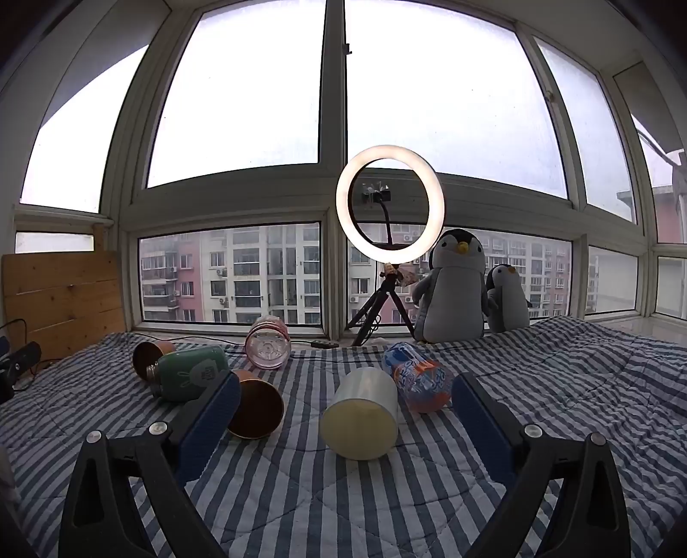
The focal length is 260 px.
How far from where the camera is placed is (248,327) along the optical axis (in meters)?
0.731

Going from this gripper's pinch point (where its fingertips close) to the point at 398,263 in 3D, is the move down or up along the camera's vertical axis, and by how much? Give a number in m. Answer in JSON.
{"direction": "up", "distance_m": 0.111}

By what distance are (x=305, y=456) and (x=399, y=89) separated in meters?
0.945

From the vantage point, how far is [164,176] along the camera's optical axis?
63.8 cm

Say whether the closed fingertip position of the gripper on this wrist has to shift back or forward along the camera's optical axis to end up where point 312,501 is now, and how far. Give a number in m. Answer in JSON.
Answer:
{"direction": "forward", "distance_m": 0.043}

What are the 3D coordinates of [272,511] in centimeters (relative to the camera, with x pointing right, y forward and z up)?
(-5.7, 15.6, -17.1)

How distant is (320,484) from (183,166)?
87.0cm

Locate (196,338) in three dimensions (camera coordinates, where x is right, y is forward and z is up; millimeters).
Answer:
(-409, 643, -110)

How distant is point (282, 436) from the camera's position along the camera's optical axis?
0.879 feet

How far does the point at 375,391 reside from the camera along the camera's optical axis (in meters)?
0.248

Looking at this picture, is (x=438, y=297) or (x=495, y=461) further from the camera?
(x=438, y=297)

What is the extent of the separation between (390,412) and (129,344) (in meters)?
0.653

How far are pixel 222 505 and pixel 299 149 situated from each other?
76.0 centimetres

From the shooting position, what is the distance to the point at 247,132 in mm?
628

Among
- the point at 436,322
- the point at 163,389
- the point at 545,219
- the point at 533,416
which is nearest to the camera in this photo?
the point at 533,416

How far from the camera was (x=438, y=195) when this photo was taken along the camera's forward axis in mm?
447

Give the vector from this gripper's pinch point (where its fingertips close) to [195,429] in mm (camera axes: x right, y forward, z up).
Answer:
(-48, -63, -5)

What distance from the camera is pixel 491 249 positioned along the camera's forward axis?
71.4 cm

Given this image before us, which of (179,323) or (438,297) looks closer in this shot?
(438,297)

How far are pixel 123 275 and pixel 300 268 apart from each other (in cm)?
61.5

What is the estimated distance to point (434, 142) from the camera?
2.200 ft

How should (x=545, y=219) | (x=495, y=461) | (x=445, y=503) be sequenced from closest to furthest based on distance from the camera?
(x=495, y=461)
(x=445, y=503)
(x=545, y=219)

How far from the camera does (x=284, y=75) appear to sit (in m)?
0.600

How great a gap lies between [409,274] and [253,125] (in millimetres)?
614

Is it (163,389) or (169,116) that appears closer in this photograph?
(163,389)

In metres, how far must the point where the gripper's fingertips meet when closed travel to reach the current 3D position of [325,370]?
0.350

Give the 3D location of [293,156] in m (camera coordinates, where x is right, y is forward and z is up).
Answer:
(-0.141, 0.643, 0.389)
